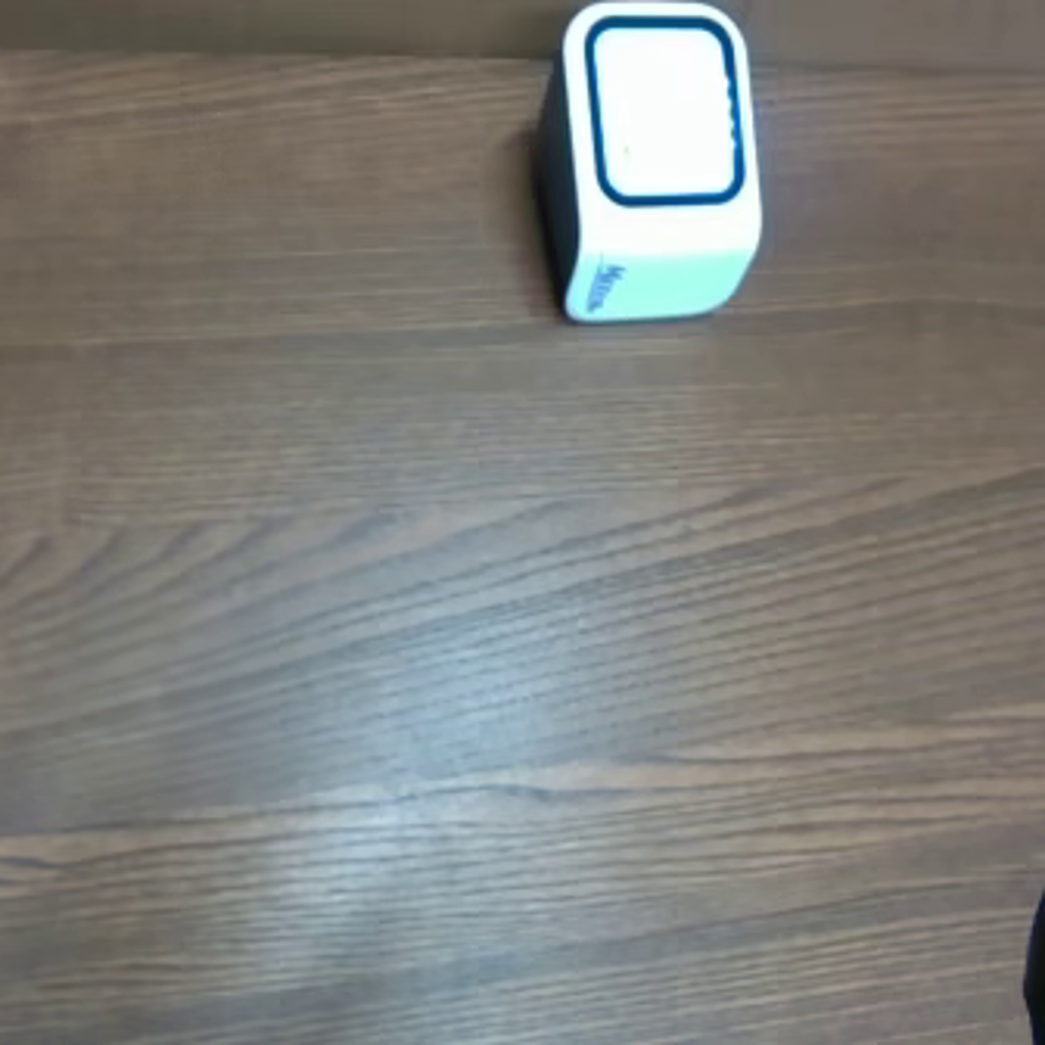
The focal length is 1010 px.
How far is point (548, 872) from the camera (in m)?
0.420
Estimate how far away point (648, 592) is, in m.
0.465
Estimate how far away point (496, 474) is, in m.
0.469
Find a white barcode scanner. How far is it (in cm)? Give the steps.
Pixel: (648, 113)
Endpoints: (541, 167), (758, 153)
Size in the image = √((758 − 541)² + (167 − 153)²) = 217 px
True size ≈ 10.0 cm
Distance = focal length × true size / size in the image = 1010 × 10.0 / 217 = 46.5 cm
